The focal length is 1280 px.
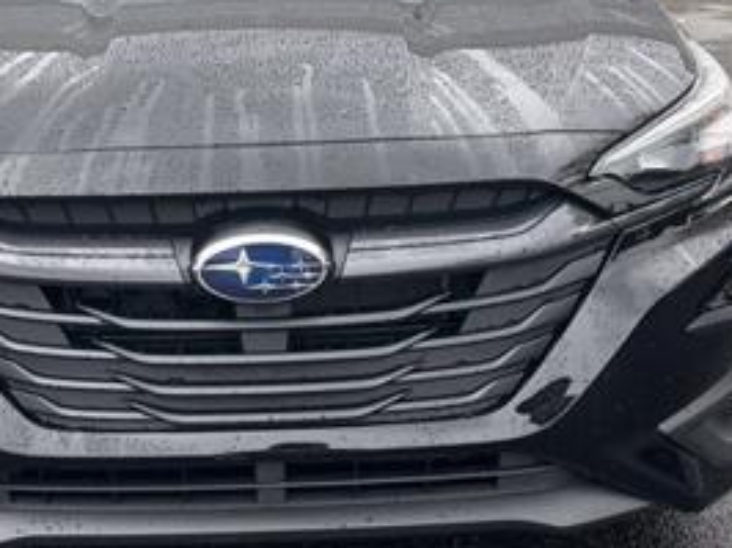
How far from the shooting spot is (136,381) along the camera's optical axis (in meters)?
2.07

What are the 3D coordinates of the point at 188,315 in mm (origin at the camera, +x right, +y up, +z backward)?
(-287, -66, -2058)

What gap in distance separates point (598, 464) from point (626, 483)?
0.07 metres

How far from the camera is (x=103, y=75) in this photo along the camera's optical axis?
7.47 feet

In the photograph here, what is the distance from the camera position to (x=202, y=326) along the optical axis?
2.05 m

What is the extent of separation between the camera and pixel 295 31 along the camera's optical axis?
2470 mm

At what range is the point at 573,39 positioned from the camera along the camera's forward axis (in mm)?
2488

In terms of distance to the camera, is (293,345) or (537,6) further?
(537,6)

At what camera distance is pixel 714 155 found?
2.29 meters

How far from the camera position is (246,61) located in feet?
7.59

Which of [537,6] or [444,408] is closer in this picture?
[444,408]

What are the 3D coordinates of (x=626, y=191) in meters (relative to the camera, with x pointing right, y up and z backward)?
(0.43, 0.14, -2.15)

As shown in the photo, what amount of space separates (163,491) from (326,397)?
313mm

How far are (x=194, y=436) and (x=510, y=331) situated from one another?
21.3 inches

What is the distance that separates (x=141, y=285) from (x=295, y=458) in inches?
14.9

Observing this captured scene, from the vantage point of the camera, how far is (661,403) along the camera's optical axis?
2184 mm

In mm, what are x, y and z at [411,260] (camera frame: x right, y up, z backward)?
(71, 23, -2039)

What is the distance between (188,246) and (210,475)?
39cm

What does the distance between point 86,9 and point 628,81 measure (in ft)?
3.78

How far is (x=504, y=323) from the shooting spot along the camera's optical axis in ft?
6.90
